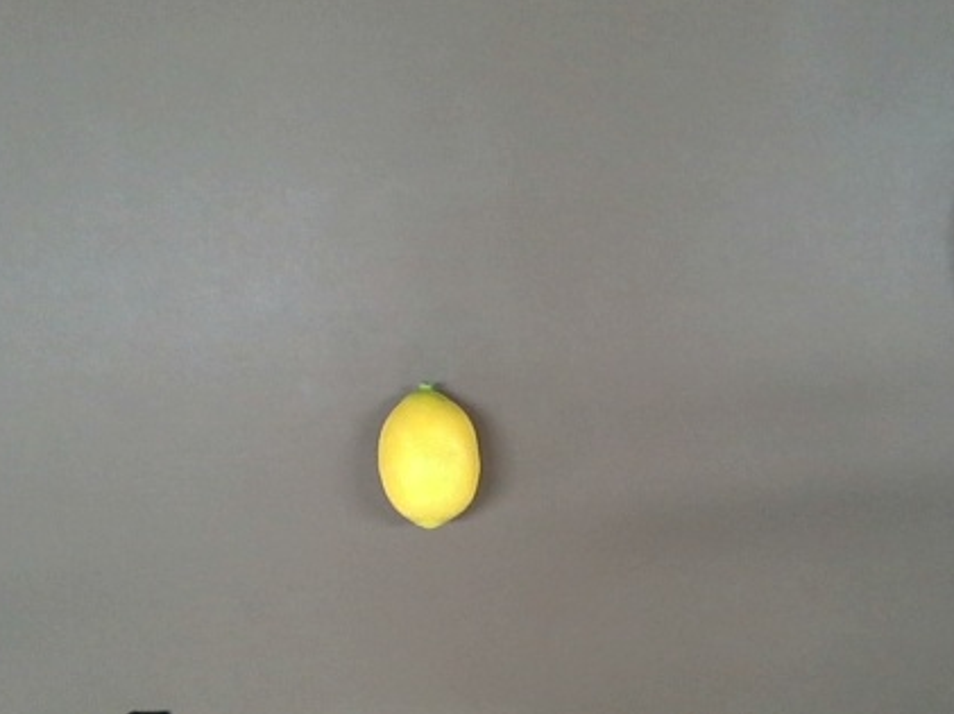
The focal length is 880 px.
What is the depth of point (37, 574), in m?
0.62
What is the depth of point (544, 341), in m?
0.59
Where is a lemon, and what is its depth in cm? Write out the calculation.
Pixel: (429, 465)
Endpoints: (429, 386), (429, 527)
Size in the image = 527 - 386 = 141 px
Physical size ~ 9.0 cm
Depth = focal length * physical size / size in the image = 880 * 9.0 / 141 = 56.2 cm
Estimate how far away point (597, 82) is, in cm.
56.8
